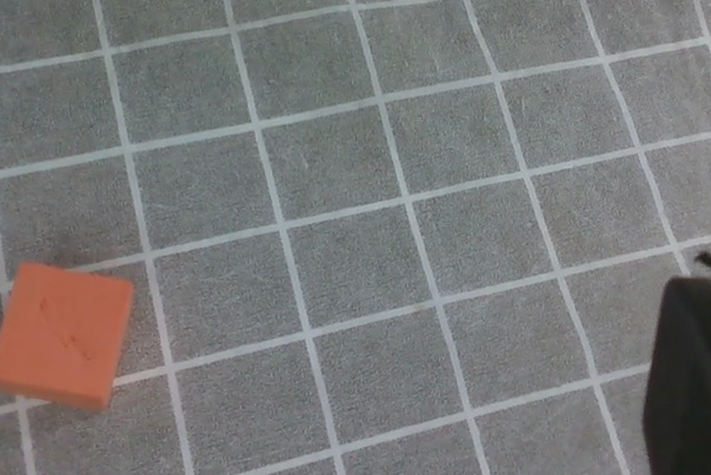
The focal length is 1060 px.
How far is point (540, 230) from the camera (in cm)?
39.7
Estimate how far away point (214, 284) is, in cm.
36.7
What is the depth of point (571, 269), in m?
0.393
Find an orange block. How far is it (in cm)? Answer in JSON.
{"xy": [60, 336], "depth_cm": 31.8}
